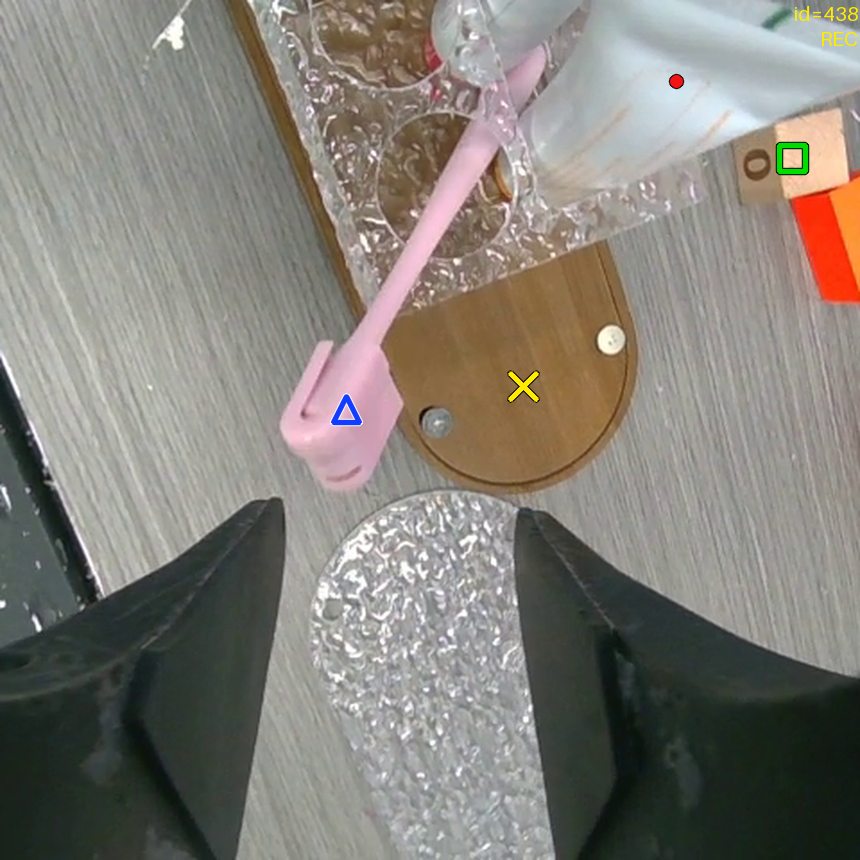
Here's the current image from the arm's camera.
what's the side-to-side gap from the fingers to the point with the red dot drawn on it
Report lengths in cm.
5.3 cm to the right
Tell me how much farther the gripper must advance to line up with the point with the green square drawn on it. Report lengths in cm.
approximately 19.4 cm
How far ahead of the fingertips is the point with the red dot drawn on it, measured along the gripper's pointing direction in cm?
approximately 5.9 cm
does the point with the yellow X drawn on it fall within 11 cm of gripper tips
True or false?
false
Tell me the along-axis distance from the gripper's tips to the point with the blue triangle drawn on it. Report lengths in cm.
approximately 2.4 cm
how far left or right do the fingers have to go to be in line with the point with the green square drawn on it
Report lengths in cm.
15.3 cm to the right
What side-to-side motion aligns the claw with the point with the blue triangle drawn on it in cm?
1.0 cm to the left
